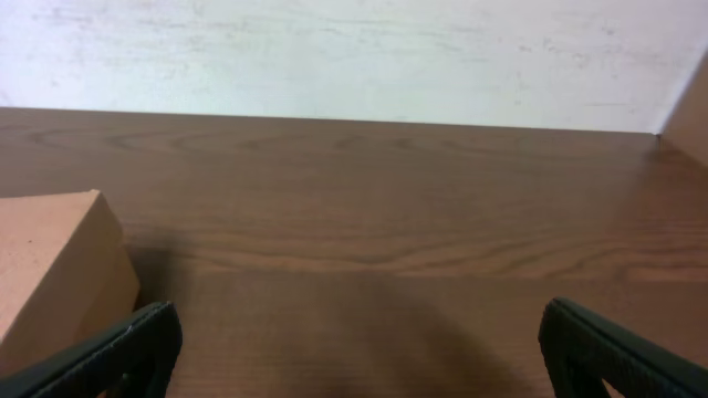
How far ahead of the fingertips, along the gripper's axis, is the box located at x=69, y=271 (centimeters)? Tell me briefly.
Answer:
9.5 cm more.
how much do we shift the wrist sideways to center the fingers on the box located at x=69, y=271
Measure in centimeters. Answer in a sentence.
Answer:
It's 16.3 cm left.
